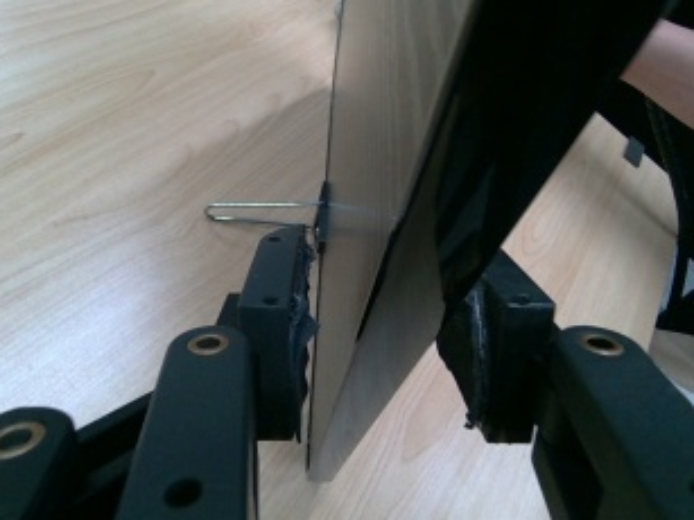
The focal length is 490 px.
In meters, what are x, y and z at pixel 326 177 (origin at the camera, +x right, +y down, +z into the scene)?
(-0.014, -0.054, 0.319)

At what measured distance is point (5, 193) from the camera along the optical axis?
0.246 metres

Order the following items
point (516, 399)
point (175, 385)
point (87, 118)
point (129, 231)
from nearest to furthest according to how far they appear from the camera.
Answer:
point (175, 385) < point (516, 399) < point (129, 231) < point (87, 118)

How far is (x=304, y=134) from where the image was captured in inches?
14.09

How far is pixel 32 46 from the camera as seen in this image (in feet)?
0.969

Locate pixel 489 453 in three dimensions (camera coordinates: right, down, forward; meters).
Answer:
(0.085, 0.116, 0.297)

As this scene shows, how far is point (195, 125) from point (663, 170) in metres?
0.516

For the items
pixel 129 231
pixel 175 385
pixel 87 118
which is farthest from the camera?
pixel 87 118

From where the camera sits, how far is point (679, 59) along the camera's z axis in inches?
15.94

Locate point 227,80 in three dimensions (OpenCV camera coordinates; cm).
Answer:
(-8.7, -13.1, 35.1)

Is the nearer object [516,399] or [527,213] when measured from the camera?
[516,399]

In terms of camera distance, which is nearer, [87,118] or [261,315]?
[261,315]

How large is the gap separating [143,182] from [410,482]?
8.99 inches

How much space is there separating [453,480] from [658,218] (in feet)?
1.261

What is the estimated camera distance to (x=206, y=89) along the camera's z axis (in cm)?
33.9

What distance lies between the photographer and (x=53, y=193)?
0.845ft

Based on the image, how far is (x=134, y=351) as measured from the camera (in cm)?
23.8

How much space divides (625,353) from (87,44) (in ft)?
1.173

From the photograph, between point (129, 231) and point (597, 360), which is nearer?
point (597, 360)

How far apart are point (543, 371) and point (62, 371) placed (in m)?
0.218

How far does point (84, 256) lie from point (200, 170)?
0.090 m

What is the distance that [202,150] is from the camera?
0.312 meters

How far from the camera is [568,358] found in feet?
0.239
